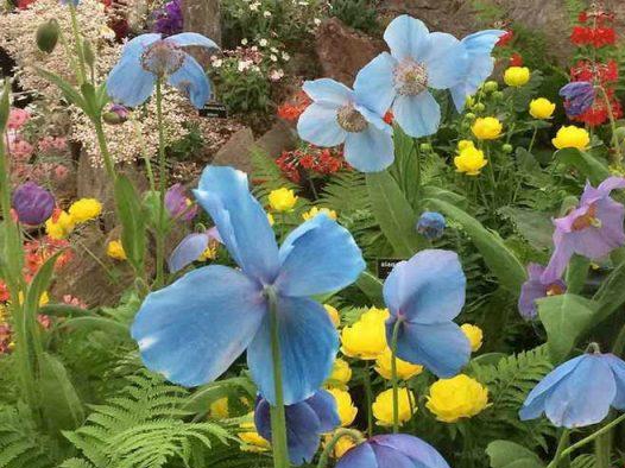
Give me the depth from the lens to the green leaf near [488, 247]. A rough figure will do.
41 inches
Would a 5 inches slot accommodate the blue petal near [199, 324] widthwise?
Yes
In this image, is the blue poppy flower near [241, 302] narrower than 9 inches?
Yes
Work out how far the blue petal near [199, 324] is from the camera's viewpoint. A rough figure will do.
22 inches
